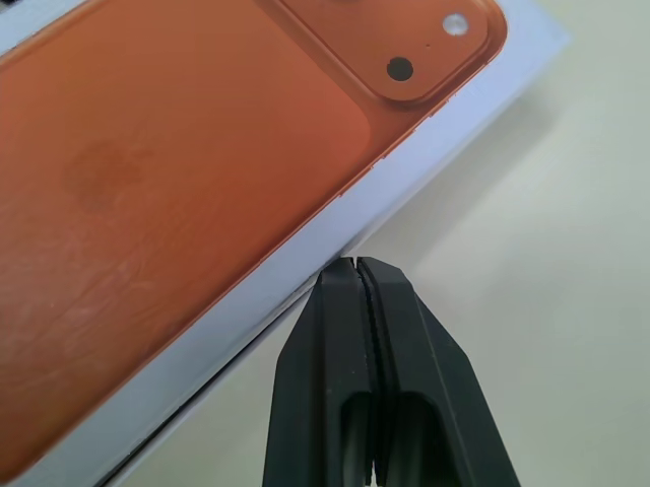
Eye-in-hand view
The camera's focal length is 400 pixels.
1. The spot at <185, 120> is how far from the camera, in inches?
3.7 inches
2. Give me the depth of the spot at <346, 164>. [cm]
9.4 centimetres
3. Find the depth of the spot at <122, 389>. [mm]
77 millimetres
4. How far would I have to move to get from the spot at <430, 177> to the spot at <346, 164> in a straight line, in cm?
2.0 centimetres
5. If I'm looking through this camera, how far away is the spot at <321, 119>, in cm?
9.5 centimetres
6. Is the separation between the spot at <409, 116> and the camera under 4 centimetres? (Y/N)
N
